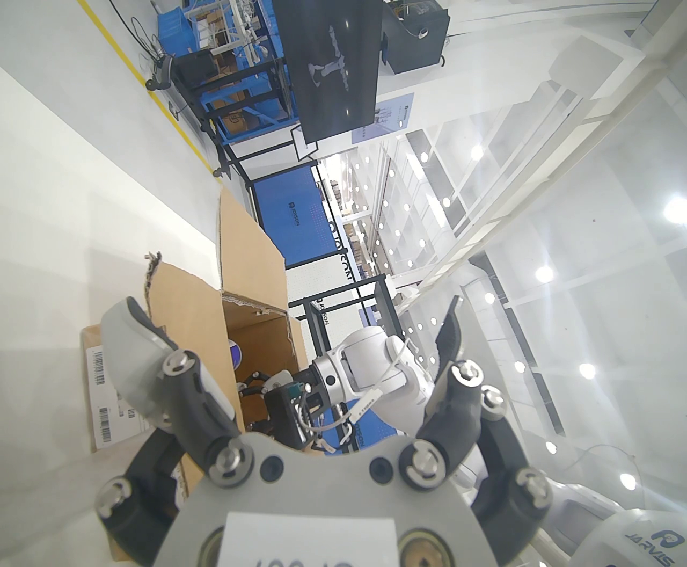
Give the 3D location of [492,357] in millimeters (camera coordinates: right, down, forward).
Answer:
(3266, 1382, 5013)

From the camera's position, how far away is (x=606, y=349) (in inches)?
141.83

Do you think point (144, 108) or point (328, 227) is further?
point (328, 227)

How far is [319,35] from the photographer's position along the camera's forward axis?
72.76 inches

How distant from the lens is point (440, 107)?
3.445m

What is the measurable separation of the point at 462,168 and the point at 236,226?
18.300ft

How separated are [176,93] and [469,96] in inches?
143.87

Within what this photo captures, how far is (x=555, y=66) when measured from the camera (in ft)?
10.278

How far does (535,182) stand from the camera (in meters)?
4.100

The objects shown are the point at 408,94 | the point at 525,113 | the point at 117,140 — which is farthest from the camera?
the point at 525,113

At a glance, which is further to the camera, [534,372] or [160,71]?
[534,372]

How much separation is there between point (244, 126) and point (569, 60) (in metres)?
4.317

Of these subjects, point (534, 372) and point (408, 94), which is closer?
point (408, 94)

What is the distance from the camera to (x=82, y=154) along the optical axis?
31.5 cm

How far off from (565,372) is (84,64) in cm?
664.2

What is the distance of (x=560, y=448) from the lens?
4222mm

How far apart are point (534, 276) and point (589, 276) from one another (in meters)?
0.803

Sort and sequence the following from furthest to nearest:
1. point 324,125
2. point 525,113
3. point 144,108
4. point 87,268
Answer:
point 525,113 → point 324,125 → point 144,108 → point 87,268

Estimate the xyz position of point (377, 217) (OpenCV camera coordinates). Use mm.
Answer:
(1094, -1567, 5731)

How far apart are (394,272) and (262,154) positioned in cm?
378.8

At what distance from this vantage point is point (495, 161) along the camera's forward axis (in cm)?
427.0

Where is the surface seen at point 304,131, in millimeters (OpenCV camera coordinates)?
(-250, -1622, 2630)

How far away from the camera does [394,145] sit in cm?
474.5
